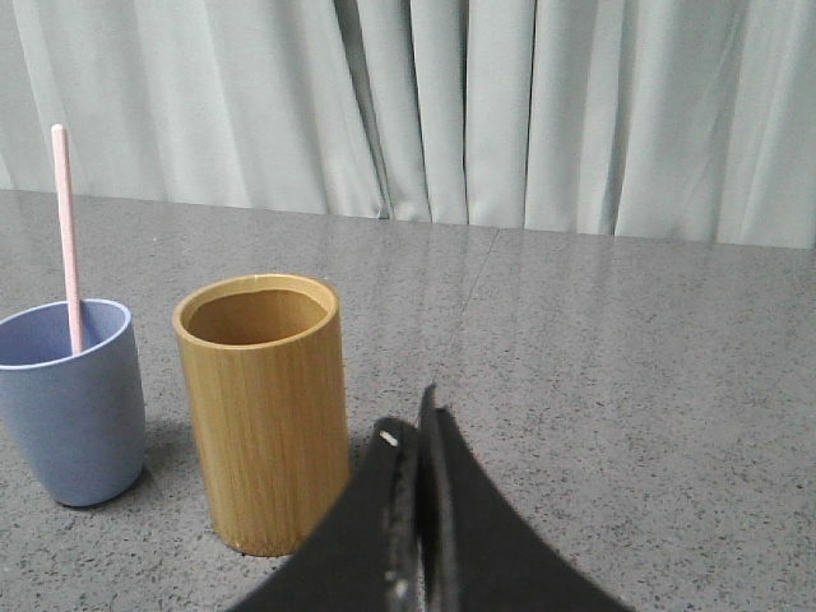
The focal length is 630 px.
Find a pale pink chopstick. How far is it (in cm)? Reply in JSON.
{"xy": [58, 133], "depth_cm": 35.9}
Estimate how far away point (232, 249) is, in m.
0.744
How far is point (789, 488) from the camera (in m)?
0.376
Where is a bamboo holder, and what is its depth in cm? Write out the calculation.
Position in the image: (296, 445)
Endpoints: (253, 276), (272, 555)
Size in the image = √((272 - 253)² + (555 - 276)²) = 280 px
Real size ≈ 15.0 cm
Depth = focal length × real size / size in the image = 630 × 15.0 / 280 = 33.8 cm
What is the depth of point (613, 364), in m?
0.504
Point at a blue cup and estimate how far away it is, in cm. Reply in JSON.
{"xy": [72, 408], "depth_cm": 33.4}
